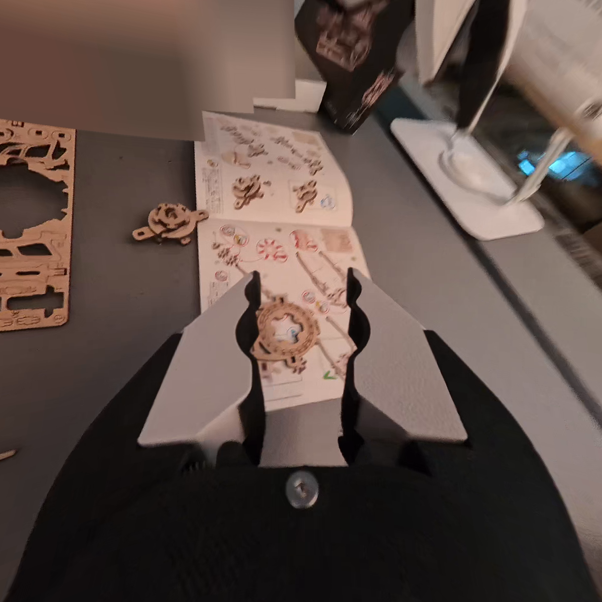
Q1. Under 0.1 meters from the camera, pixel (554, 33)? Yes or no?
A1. no

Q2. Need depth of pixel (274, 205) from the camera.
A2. 242 millimeters, roughly.

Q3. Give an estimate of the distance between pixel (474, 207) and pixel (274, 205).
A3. ~273 millimeters

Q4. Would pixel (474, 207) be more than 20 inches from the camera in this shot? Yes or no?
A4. no

